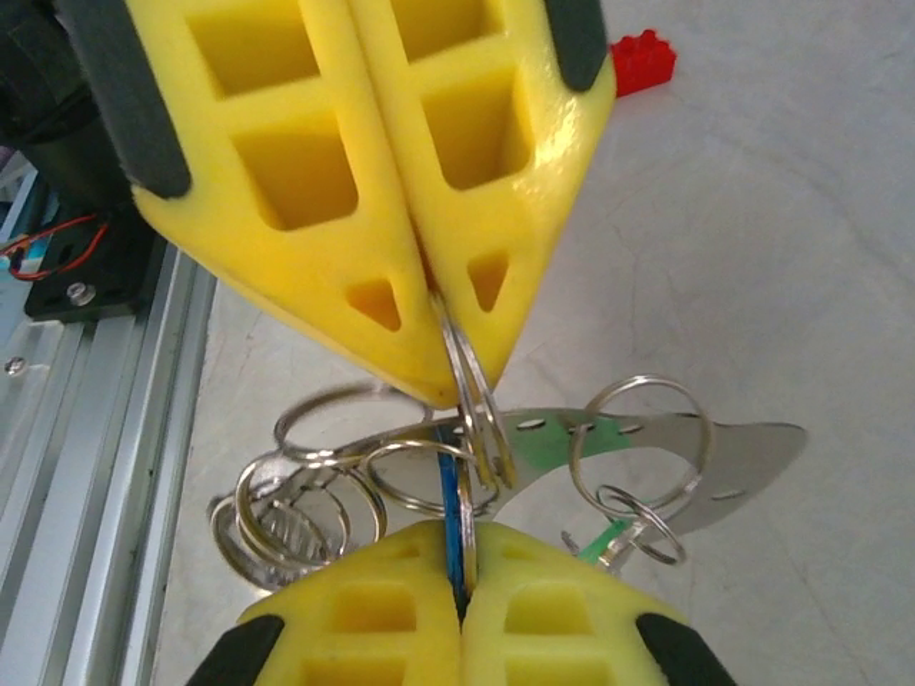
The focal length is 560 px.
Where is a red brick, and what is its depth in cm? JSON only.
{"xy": [644, 57], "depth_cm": 36.2}
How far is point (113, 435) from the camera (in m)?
0.276
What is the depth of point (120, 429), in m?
0.280
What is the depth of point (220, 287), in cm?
31.6
